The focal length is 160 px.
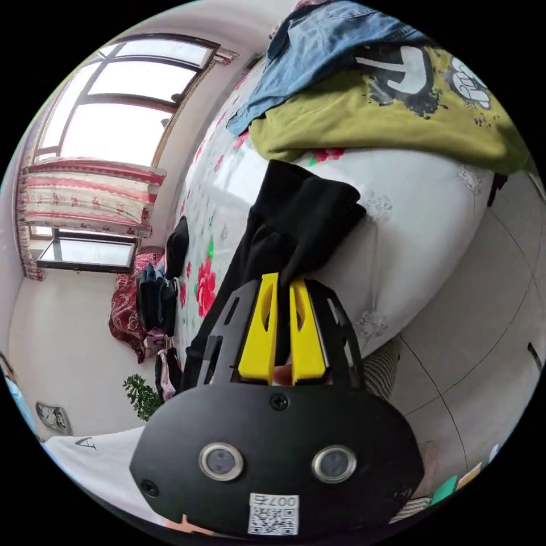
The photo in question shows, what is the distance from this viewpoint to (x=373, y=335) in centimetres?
13.8

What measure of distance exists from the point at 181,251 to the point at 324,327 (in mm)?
896

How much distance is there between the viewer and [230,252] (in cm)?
36.9

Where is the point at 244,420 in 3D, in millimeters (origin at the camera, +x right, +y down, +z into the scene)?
(-9, 46, 39)

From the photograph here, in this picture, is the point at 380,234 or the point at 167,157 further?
the point at 167,157

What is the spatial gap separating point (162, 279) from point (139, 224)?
1.225m

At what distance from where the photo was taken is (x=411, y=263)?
0.369ft

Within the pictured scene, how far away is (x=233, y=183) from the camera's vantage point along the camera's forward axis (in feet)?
1.336

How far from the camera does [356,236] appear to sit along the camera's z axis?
0.155 m

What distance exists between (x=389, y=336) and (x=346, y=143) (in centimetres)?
23.4

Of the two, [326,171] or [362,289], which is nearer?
[362,289]

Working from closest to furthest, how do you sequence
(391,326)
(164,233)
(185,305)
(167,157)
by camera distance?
(391,326) < (185,305) < (167,157) < (164,233)

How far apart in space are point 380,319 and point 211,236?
0.493 meters

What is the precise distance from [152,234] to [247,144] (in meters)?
1.960

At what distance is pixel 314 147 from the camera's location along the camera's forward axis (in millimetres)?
186

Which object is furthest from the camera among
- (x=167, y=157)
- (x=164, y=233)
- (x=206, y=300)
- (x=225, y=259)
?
(x=164, y=233)

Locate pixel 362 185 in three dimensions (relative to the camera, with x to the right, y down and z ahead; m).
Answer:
(0.102, -0.108, 0.150)

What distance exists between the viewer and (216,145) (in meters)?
0.662

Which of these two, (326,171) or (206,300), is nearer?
(326,171)

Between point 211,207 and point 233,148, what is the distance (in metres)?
0.246

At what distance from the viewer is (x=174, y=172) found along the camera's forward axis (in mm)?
1341

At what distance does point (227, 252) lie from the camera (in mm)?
382

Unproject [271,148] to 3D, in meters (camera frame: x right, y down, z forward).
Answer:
(-0.005, -0.244, 0.240)
